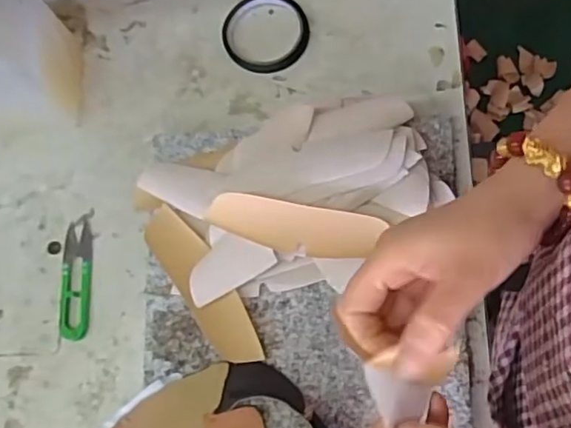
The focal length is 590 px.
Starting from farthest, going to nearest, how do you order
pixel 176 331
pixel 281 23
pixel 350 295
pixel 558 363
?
pixel 281 23
pixel 176 331
pixel 350 295
pixel 558 363

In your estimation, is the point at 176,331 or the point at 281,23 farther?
the point at 281,23

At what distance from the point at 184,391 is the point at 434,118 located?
35.0 centimetres

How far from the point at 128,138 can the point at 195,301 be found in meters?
0.216

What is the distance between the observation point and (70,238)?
26.22 inches

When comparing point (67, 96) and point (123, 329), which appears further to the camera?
point (67, 96)

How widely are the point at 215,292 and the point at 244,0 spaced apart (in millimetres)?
329

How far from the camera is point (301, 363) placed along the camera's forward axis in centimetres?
53.8

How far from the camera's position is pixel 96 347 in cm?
62.1

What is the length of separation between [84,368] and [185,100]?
0.294m

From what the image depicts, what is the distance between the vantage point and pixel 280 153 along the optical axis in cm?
57.0

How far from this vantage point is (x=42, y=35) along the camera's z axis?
66.9 centimetres

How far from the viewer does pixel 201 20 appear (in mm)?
712

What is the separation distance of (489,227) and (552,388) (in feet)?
0.296

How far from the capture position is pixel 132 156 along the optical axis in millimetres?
688

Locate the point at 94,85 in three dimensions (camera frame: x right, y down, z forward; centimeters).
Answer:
(-19.1, -12.9, 72.3)

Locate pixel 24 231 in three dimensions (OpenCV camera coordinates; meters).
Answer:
(-0.254, 0.025, 0.685)

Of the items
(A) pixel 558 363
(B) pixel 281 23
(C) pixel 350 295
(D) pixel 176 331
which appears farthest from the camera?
(B) pixel 281 23

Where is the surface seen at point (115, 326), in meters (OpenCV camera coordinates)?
(-0.160, 0.115, 0.624)

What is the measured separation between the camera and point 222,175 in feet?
1.942

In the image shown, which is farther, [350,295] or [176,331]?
[176,331]

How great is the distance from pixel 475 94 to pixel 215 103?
86.0 centimetres

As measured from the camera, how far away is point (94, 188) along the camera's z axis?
682mm
